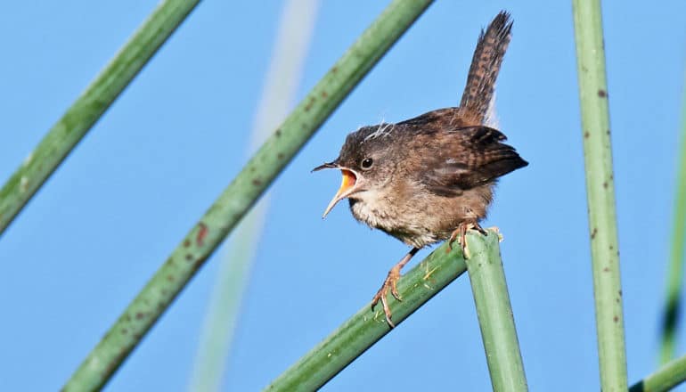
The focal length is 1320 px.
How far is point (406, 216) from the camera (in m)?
0.472
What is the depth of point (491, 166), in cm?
48.5
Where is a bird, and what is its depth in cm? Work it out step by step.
Position in the image: (430, 166)
Opposite edges: (371, 307), (510, 19)
Span in pixels = √((510 − 371)² + (307 − 19)²) = 320 px
Physical span ≈ 11.8 cm
Distance = focal length × physical span / span in pixels = 1320 × 11.8 / 320 = 48.7 cm
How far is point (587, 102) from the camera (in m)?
0.313
